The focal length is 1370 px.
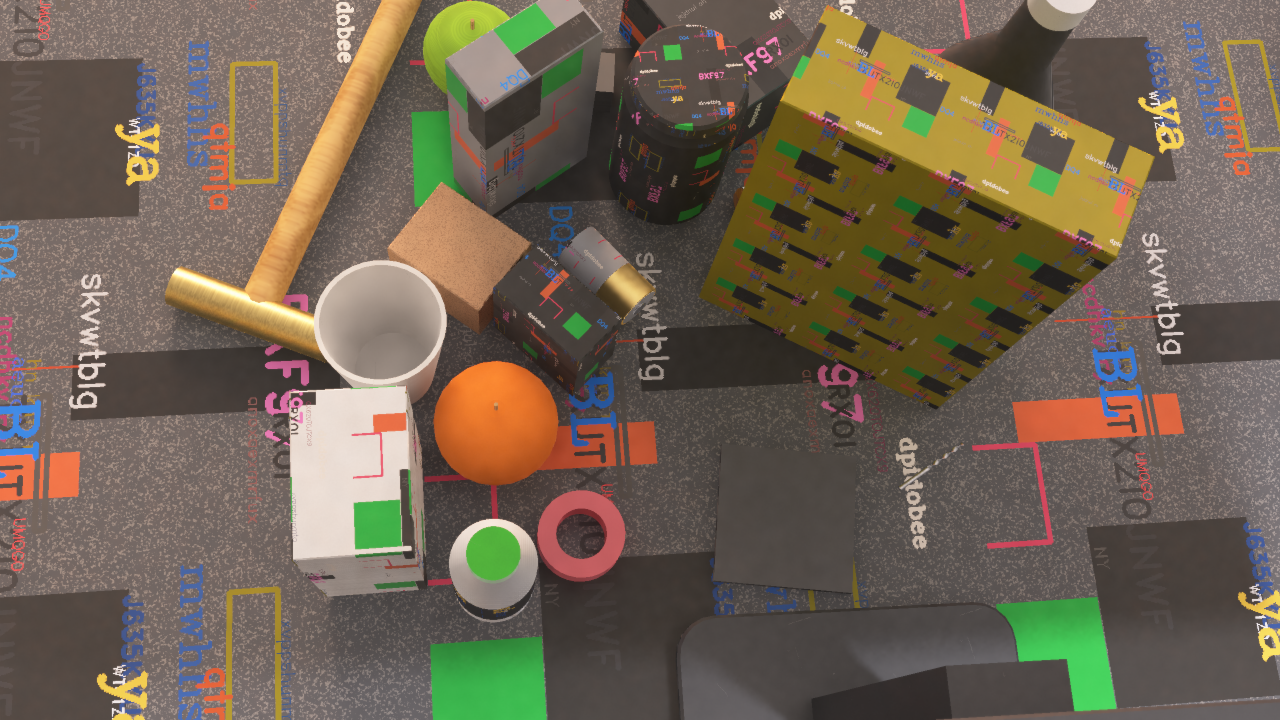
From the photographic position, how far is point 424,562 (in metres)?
0.84

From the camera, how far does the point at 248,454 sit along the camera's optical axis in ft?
2.87

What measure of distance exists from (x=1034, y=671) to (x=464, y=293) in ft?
1.40

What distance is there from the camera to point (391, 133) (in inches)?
37.28

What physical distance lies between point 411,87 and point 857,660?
0.49 meters

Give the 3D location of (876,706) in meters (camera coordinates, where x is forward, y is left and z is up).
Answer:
(0.707, -0.122, -0.179)

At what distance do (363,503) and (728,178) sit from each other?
1.240 feet

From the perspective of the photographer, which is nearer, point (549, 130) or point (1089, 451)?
point (549, 130)

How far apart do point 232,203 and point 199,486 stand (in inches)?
7.62

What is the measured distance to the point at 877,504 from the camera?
2.966 ft

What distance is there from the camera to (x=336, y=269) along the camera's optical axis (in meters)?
0.92

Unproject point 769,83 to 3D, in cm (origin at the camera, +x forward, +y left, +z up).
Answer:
(91.1, -8.6, 18.4)

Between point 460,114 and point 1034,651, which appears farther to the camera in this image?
point 1034,651

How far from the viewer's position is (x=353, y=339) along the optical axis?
2.872ft

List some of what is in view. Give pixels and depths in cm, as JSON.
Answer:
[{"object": "box", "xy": [522, 102], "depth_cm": 80.1}, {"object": "jar", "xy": [677, 123], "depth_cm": 80.8}]

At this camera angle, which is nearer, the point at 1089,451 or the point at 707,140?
the point at 707,140

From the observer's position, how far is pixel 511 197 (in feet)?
3.03

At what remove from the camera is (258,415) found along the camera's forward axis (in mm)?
881
